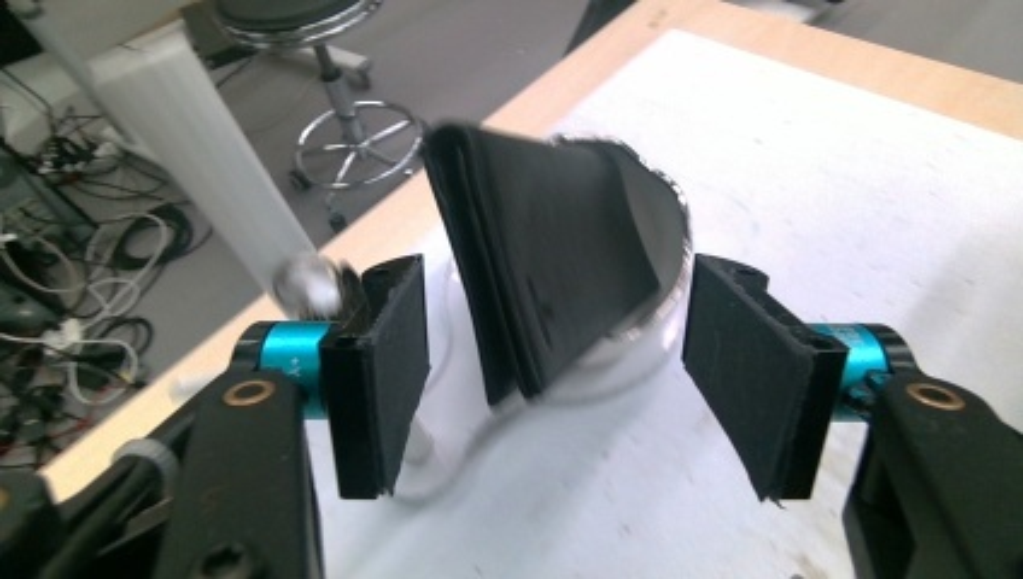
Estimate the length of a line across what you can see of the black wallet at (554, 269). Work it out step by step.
Real size ≈ 8.5 cm
Edges: (519, 137), (578, 359)
Size in the image = √((578 - 519)² + (359 - 137)²) = 230 px
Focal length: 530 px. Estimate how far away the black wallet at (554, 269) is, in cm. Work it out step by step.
Distance from the camera = focal length × real size / size in the image = 530 × 8.5 / 230 = 19.6 cm
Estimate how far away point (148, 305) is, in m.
1.207
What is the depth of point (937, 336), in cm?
33.1
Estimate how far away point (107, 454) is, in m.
0.351
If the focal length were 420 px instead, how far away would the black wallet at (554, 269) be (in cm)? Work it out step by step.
Distance from the camera = focal length × real size / size in the image = 420 × 8.5 / 230 = 15.5 cm
